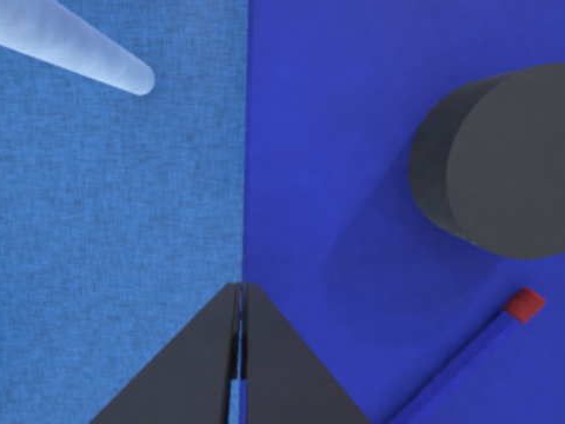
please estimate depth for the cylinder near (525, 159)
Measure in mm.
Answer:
114 millimetres
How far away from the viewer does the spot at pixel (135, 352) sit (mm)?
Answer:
1159 millimetres
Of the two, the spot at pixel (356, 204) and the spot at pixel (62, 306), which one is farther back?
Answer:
the spot at pixel (62, 306)
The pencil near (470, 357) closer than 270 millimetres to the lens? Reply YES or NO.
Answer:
YES
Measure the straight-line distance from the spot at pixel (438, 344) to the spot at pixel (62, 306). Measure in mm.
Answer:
1262 millimetres
